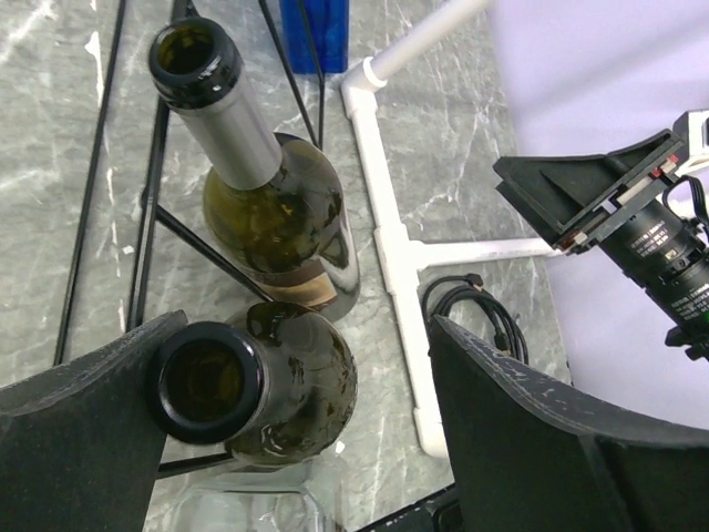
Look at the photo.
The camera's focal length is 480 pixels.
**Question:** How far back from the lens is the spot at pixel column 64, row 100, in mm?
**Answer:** The z-distance from the camera to the spot at pixel column 64, row 100 is 336 millimeters.

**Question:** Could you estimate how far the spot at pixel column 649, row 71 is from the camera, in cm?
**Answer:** From the viewpoint of this photo, the spot at pixel column 649, row 71 is 66.7 centimeters away.

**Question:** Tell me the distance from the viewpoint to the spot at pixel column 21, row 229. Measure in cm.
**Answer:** The spot at pixel column 21, row 229 sits 30.1 centimeters from the camera.

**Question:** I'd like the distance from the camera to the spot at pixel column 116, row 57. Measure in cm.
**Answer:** Seen from the camera, the spot at pixel column 116, row 57 lies at a depth of 36.8 centimeters.

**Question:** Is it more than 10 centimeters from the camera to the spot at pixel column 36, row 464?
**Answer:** no

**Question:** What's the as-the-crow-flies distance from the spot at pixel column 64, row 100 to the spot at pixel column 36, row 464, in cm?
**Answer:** Measured point to point, the spot at pixel column 64, row 100 and the spot at pixel column 36, row 464 are 34.7 centimeters apart.

